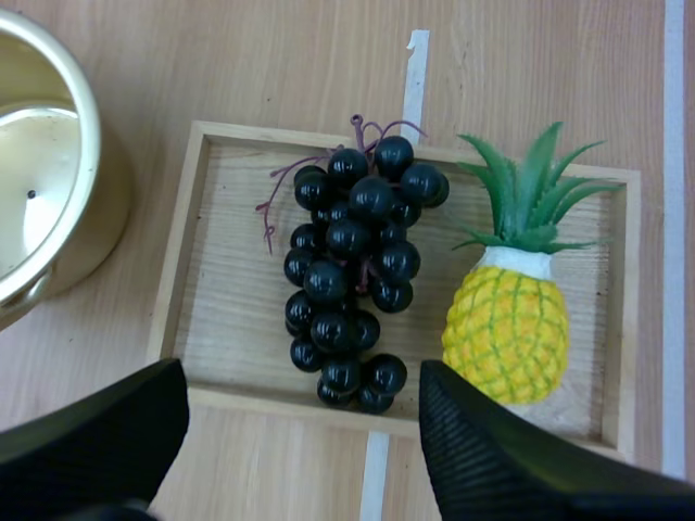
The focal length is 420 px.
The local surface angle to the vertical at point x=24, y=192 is 85°.
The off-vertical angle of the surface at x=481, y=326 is 57°.
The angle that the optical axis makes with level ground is 81°.
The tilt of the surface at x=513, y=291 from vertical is 73°.
